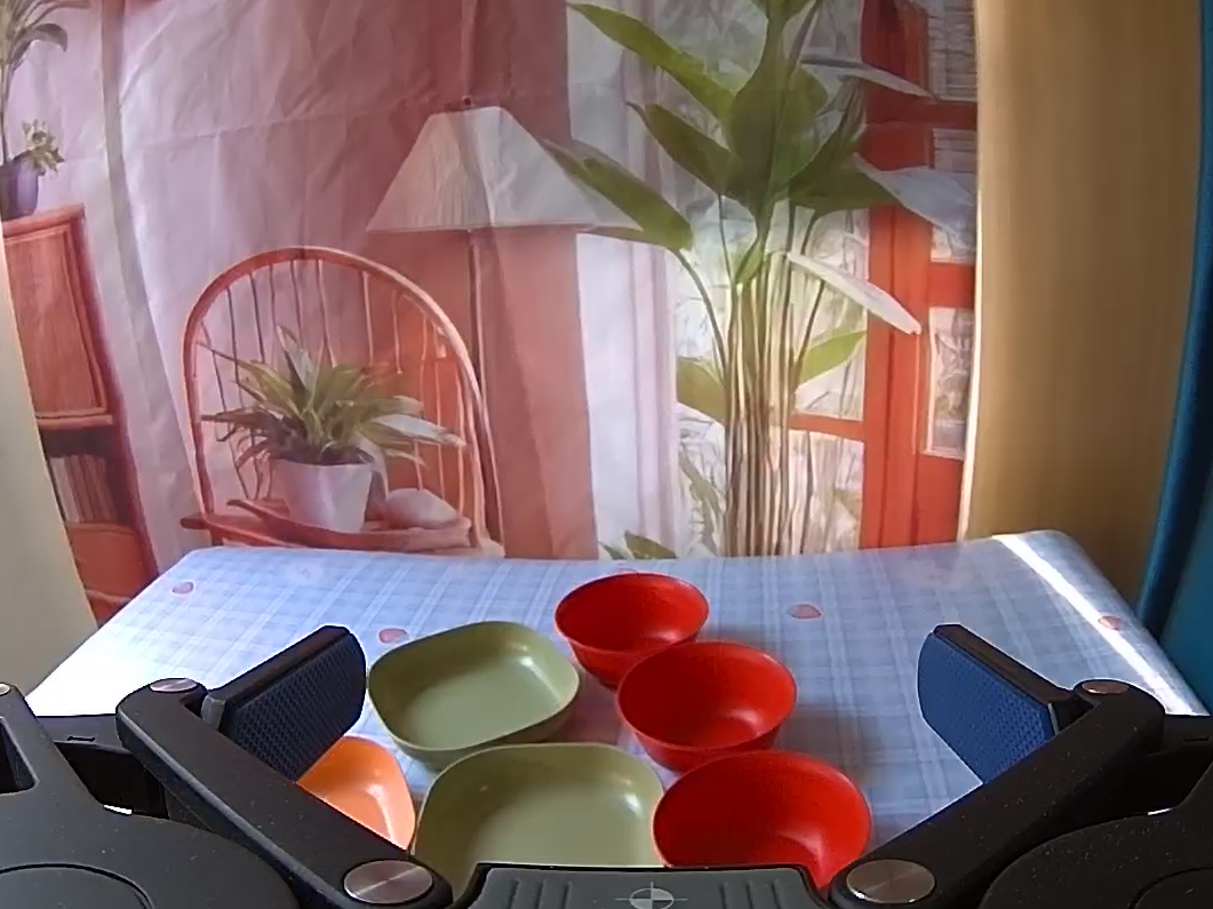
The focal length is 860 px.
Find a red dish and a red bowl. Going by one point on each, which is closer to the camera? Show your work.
Red dish: pixel (614, 620), depth ≈ 70.6 cm
Red bowl: pixel (696, 702), depth ≈ 59.7 cm
Compare the depths: 59.7 < 70.6
Closer to the camera: red bowl
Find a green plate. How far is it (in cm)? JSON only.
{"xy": [455, 692], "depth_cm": 63.9}
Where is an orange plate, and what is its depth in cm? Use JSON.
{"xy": [360, 780], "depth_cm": 53.0}
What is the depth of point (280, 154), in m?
0.870
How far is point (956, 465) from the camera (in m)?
0.852
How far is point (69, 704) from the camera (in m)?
0.606
